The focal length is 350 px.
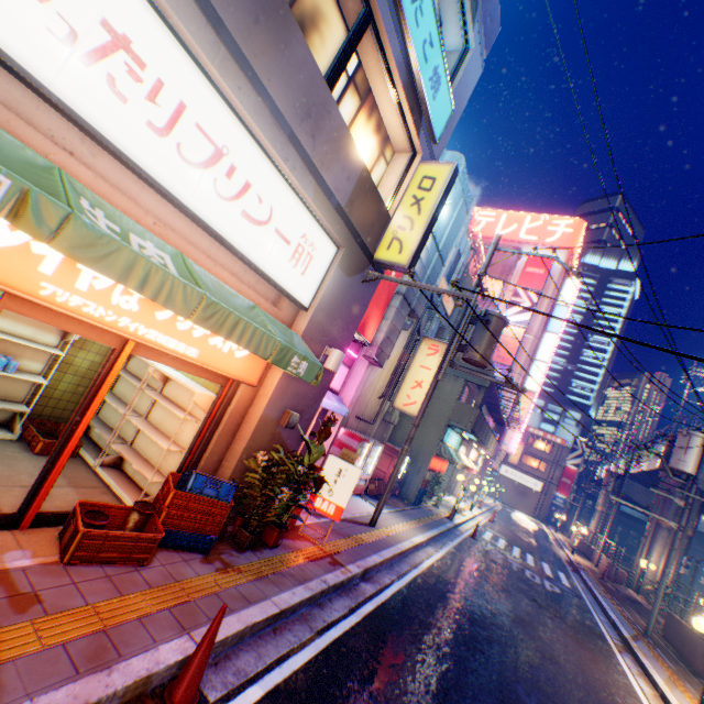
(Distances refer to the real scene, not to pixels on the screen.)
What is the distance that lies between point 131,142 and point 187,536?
193 inches

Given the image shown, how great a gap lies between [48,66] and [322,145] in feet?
10.7

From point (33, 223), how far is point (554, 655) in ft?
38.4

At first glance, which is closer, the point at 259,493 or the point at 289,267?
the point at 289,267

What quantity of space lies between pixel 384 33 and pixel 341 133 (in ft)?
5.95

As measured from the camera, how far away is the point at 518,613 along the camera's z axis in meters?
9.52

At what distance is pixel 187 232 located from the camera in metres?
4.59

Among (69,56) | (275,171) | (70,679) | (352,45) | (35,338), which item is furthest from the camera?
(35,338)

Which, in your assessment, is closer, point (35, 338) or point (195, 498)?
point (195, 498)

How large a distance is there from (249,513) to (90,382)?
13.1 feet

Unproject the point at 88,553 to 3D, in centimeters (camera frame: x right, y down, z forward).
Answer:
(-290, 223, 388)

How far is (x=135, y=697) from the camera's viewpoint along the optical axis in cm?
298

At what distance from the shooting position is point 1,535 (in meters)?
3.74

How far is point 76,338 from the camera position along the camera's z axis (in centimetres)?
598

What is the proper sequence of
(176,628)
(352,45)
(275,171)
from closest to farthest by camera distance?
(176,628), (275,171), (352,45)

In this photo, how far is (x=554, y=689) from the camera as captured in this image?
6.48m

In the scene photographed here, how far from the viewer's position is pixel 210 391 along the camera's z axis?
20.2 feet

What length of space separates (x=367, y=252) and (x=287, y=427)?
3788 mm

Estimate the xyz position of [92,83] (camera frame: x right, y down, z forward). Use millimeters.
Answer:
(-2272, -2359, 3088)

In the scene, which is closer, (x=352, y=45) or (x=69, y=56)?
(x=69, y=56)

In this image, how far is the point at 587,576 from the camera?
20.0 m

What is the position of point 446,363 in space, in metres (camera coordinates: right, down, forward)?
(2.88, 0.35, 10.77)

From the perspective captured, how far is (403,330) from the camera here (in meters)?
14.1
